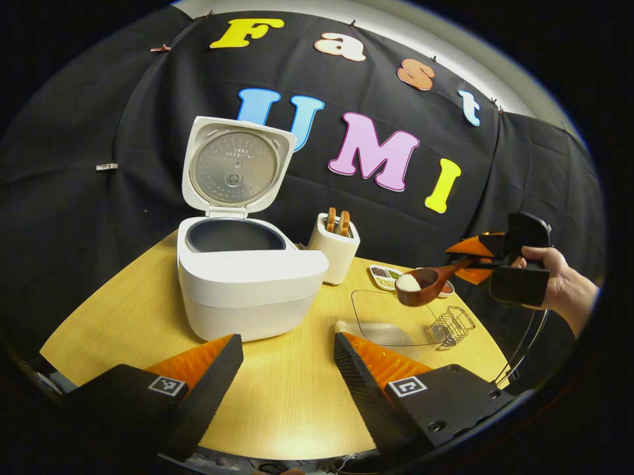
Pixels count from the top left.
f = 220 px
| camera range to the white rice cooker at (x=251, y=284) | 10 inches |
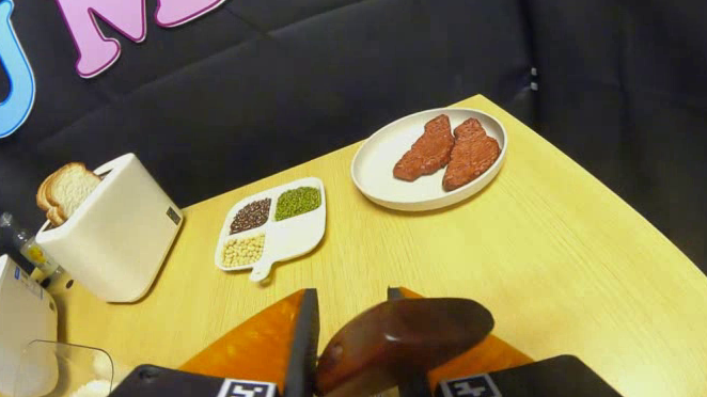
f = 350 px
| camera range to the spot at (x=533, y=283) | 10 inches |
